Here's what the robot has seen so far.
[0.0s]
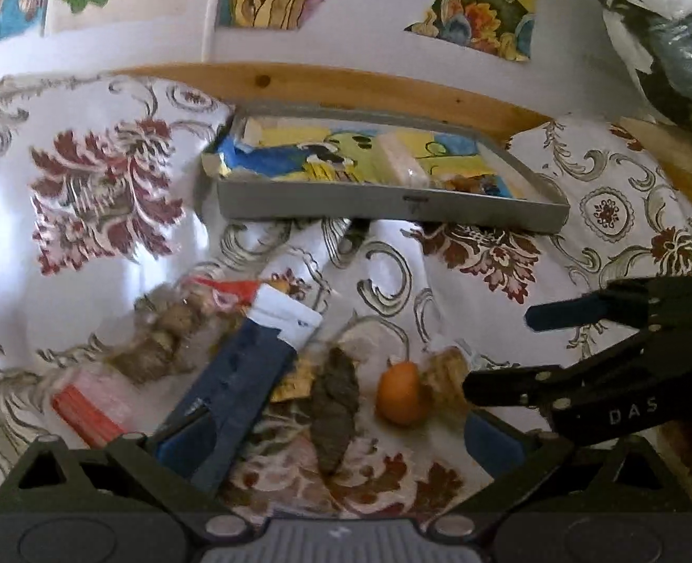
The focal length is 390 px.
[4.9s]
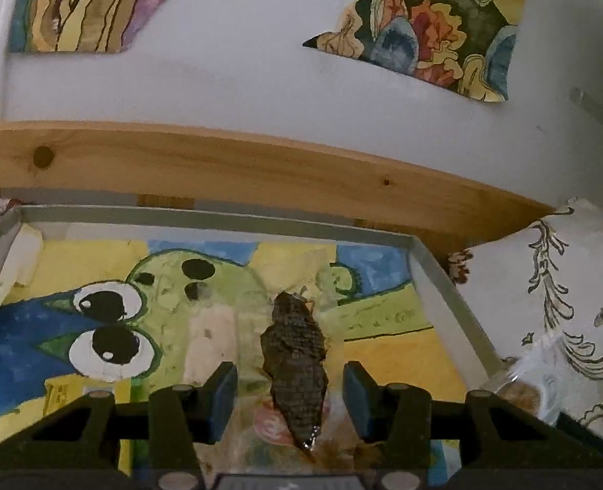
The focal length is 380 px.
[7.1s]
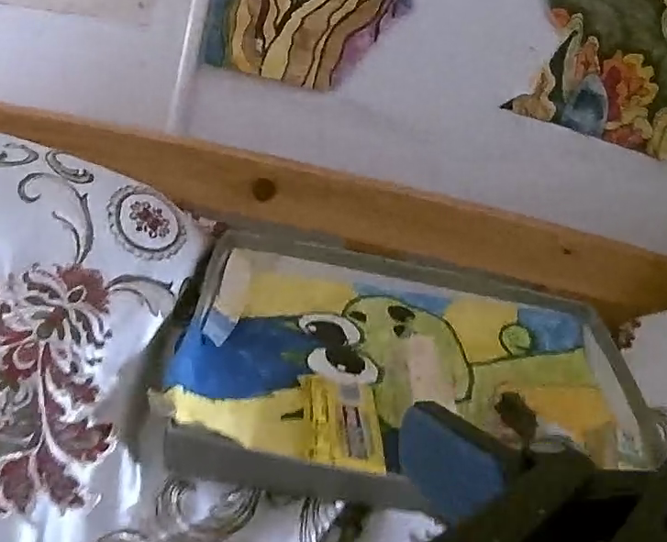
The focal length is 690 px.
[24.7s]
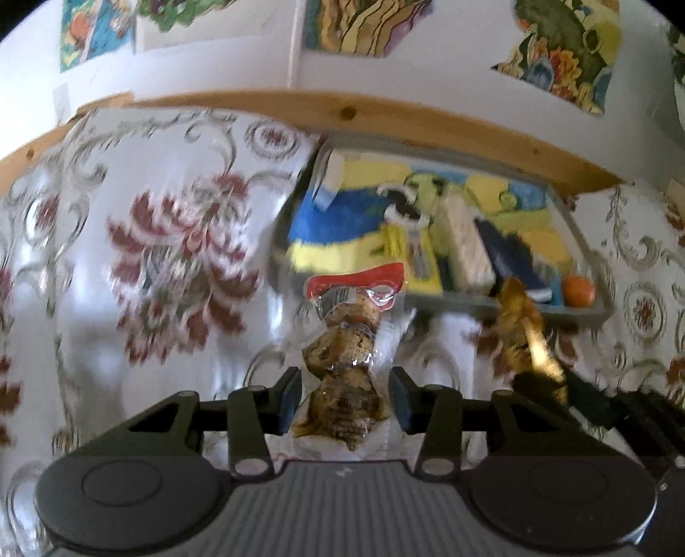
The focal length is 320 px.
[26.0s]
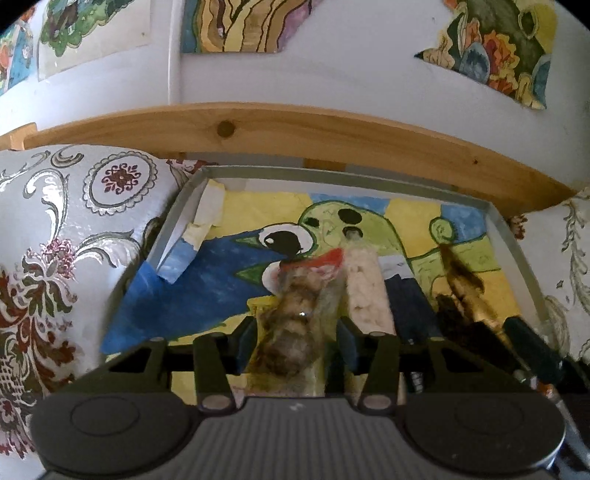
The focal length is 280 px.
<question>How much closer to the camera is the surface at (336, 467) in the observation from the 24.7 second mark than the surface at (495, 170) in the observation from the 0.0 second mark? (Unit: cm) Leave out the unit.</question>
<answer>43.0</answer>
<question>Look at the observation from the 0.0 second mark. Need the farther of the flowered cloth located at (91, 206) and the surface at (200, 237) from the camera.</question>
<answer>surface at (200, 237)</answer>
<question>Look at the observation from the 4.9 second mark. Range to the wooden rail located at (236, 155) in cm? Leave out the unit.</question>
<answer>27.9</answer>
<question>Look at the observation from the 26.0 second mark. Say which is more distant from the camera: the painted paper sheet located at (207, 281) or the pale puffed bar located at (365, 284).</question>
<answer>painted paper sheet</answer>
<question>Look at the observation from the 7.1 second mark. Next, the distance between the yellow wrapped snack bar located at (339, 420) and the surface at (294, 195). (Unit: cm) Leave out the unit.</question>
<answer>21.6</answer>
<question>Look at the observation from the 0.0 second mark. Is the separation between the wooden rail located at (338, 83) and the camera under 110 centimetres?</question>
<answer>Yes</answer>
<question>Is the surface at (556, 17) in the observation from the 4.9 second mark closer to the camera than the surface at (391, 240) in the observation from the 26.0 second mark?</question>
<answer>No</answer>
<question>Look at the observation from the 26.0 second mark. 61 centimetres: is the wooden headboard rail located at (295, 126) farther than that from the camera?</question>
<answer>No</answer>
